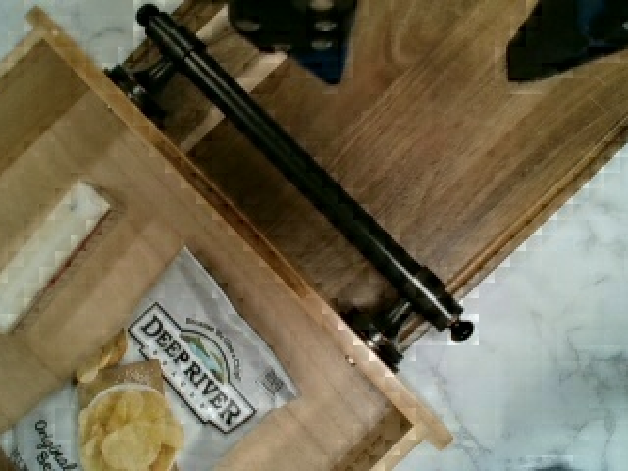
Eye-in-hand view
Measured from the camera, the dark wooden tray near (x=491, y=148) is 17.6 inches away.
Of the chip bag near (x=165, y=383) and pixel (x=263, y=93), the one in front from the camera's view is the chip bag near (x=165, y=383).
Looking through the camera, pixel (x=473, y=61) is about 17.8 inches away.
